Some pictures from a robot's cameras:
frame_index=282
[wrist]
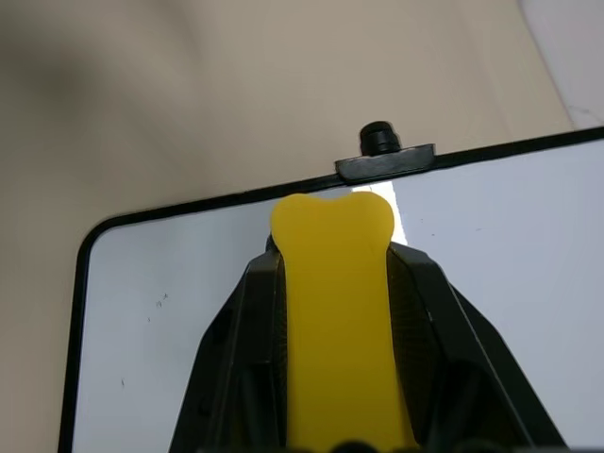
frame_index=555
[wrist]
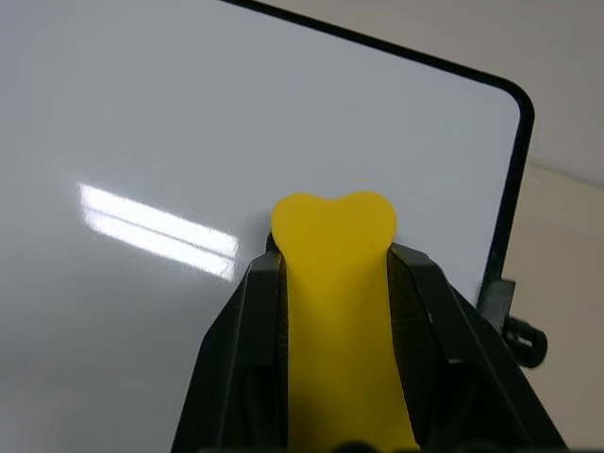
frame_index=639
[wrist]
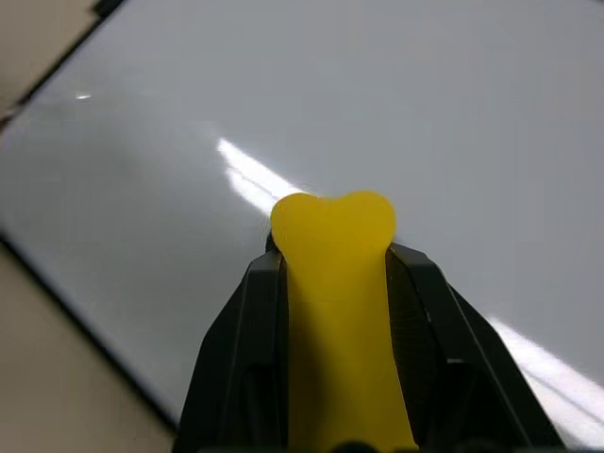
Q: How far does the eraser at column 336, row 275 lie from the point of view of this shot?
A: about 3.7 in
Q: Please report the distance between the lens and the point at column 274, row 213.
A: about 3.9 in
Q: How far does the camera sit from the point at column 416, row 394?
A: about 2.8 in
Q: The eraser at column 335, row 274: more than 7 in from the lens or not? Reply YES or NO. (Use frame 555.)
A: NO
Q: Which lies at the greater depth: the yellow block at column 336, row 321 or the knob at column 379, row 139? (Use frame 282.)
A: the knob
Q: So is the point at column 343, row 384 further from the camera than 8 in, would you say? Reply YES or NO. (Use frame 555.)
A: NO
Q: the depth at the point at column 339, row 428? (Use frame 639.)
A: about 3.3 in
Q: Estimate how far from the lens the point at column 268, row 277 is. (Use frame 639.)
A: about 3.0 in
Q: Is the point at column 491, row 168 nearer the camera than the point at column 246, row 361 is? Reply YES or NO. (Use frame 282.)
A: NO
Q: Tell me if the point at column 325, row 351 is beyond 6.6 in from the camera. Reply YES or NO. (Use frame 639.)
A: NO
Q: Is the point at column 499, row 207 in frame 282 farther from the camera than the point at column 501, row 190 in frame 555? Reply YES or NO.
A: NO
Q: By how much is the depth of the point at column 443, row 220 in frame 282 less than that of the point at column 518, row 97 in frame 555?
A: 1.3 in
